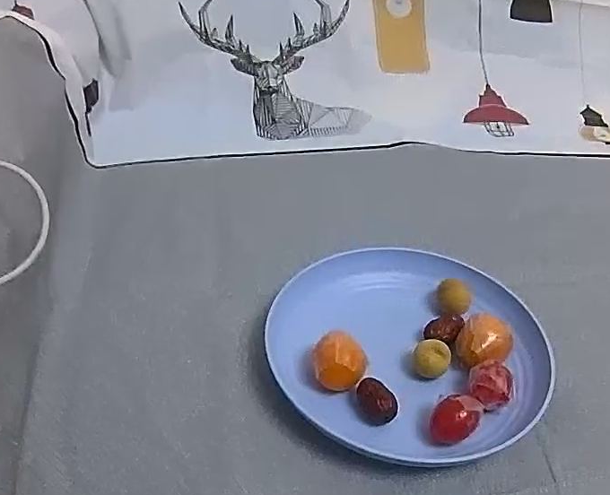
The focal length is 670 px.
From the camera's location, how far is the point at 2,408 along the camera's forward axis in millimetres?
341

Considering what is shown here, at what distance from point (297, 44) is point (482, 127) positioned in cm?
22.4

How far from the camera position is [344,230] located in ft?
1.874

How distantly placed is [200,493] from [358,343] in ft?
0.464

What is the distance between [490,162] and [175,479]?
46.6cm

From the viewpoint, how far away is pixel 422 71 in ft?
2.455

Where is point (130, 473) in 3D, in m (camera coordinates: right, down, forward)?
(-0.104, 0.133, 0.372)

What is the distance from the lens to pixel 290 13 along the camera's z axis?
72.5 cm

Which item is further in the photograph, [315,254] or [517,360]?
[315,254]

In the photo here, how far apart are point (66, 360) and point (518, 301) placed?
327 millimetres

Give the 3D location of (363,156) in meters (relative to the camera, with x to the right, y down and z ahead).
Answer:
(0.059, -0.092, 0.666)

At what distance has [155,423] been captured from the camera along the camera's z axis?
0.402 meters

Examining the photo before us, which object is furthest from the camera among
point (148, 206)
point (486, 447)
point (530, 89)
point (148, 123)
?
point (530, 89)

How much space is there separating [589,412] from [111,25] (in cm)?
58.9

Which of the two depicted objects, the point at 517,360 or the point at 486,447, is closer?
the point at 486,447

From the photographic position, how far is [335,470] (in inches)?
14.99

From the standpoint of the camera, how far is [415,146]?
0.688m

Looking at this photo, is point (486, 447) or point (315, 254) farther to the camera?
point (315, 254)

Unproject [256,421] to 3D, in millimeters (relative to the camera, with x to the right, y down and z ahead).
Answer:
(-30, 108, 408)

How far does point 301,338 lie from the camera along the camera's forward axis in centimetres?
45.5

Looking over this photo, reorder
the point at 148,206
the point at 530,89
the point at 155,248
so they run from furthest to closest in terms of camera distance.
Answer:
the point at 530,89, the point at 148,206, the point at 155,248

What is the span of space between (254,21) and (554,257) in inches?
16.13

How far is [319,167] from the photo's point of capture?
65.0 centimetres
